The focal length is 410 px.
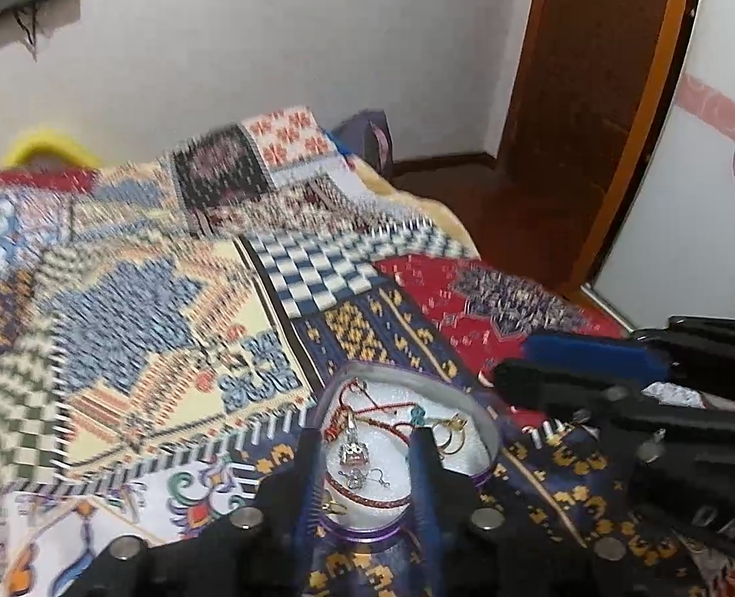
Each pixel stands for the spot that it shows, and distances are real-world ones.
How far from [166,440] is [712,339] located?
0.281 m

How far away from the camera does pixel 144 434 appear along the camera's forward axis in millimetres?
206

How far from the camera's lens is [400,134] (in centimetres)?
173.5

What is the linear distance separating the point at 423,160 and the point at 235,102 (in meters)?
1.003

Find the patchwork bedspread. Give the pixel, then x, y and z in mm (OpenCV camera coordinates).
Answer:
(103, 336), at (-194, 23, 254)

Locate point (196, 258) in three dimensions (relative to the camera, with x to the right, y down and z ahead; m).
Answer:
(-0.143, -0.036, 0.322)

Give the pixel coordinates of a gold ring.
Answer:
(451, 432)

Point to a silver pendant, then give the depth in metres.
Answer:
(353, 457), 0.190 metres

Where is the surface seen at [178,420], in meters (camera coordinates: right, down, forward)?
(-0.115, 0.071, 0.219)

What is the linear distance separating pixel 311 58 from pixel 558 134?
3.817 feet

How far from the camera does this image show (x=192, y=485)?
193mm

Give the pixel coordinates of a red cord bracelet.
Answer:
(377, 505)

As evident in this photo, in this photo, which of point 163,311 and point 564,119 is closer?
point 163,311

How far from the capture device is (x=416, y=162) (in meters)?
1.925

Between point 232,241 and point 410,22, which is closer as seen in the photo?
point 232,241

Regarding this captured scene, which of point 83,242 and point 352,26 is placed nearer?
point 83,242

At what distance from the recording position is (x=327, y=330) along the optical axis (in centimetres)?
28.1

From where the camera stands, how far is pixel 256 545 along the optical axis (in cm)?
6.7

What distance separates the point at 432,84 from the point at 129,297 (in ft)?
5.709

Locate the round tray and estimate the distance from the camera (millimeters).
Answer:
(485, 426), 193 millimeters

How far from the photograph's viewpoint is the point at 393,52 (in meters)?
1.433

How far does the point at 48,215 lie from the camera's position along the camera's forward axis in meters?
0.398
